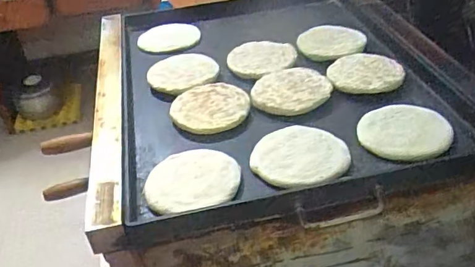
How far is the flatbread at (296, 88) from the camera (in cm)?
80.5
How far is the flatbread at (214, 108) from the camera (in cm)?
78.3
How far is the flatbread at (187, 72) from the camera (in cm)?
88.6
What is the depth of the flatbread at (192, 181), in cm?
64.0
